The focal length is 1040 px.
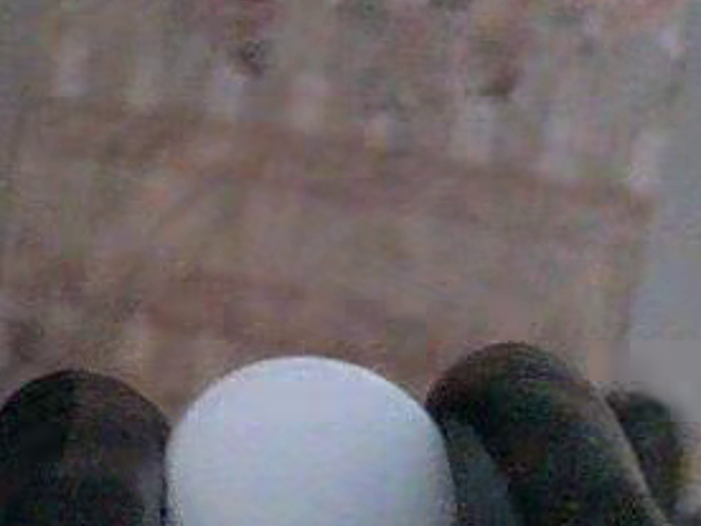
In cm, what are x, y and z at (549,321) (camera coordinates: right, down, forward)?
(12.2, 3.7, 65.7)

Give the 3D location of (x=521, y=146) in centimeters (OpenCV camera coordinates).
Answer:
(10.2, -6.9, 65.7)

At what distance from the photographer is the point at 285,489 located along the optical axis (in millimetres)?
90

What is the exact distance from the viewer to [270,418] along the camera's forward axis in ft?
0.308

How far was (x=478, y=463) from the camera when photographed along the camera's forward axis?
87 mm

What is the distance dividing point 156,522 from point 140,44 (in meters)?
0.634

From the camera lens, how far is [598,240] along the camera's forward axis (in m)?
0.654

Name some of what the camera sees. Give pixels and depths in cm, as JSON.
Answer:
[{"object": "pale blue cap", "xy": [311, 489], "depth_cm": 9.0}]

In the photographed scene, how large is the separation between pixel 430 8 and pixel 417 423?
0.591m

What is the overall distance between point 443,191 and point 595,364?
14.2 cm

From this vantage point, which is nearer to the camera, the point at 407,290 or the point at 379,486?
the point at 379,486

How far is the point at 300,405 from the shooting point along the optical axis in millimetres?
95

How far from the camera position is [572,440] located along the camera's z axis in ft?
0.267

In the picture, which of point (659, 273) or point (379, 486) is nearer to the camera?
point (379, 486)

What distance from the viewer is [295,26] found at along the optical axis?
0.668 m

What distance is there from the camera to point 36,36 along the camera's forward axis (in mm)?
684

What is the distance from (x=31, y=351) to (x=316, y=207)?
218mm
